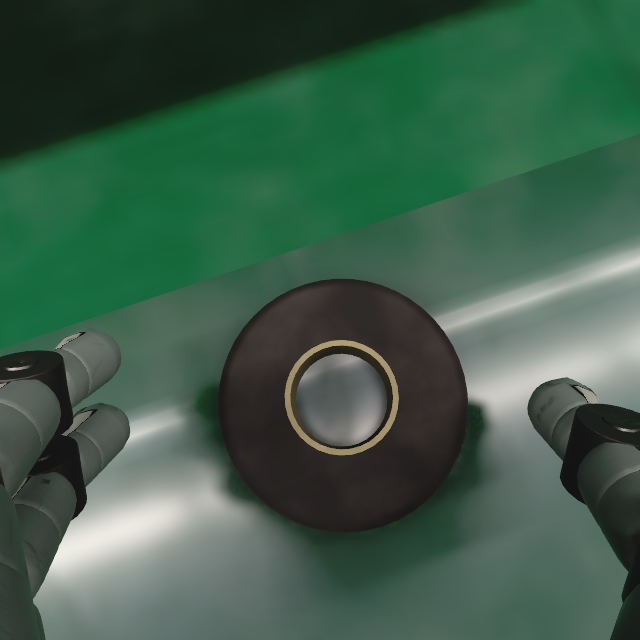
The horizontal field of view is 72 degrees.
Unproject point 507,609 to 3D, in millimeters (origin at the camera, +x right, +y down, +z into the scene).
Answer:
(66, 102, 156)

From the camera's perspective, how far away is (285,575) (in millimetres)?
162

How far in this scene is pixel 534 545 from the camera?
160 mm

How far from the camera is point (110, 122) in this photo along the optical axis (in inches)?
8.25

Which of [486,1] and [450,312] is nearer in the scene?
[450,312]

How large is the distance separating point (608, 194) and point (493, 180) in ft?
0.157

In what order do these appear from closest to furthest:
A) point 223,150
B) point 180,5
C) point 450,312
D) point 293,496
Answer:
point 293,496 → point 450,312 → point 223,150 → point 180,5

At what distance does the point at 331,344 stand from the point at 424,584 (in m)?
0.092

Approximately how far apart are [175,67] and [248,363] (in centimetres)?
15.6

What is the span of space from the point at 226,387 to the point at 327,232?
0.260ft

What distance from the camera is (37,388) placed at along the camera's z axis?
0.090 meters

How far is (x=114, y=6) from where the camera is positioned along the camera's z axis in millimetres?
225

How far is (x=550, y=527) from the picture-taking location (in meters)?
0.161

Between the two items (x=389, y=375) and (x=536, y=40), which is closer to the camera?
(x=389, y=375)

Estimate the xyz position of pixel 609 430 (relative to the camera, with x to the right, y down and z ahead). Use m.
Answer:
(0.064, 0.024, 0.097)

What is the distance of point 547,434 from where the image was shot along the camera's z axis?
115 mm

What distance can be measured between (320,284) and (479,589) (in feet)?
0.405

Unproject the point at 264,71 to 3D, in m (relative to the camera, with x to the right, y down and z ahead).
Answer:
(-0.027, -0.119, 0.212)

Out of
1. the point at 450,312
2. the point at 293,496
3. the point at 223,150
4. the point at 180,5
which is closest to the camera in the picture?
the point at 293,496

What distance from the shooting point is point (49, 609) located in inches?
6.40

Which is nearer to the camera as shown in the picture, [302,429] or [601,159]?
[302,429]

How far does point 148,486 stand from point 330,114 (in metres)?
0.178

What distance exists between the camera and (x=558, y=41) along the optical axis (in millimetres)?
208
